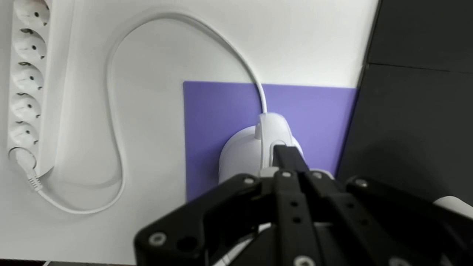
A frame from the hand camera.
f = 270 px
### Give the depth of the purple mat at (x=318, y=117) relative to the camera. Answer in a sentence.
Seen from the camera, the purple mat at (x=318, y=117) lies at a depth of 41.0 cm.

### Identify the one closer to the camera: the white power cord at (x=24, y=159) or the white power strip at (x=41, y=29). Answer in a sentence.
The white power cord at (x=24, y=159) and the white power strip at (x=41, y=29) differ in depth, and the closer of them is the white power strip.

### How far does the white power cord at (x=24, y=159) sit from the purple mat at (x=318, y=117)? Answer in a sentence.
A straight line from the purple mat at (x=318, y=117) to the white power cord at (x=24, y=159) would be 43.0 cm long.

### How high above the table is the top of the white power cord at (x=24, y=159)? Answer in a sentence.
The top of the white power cord at (x=24, y=159) is 4.8 cm above the table.

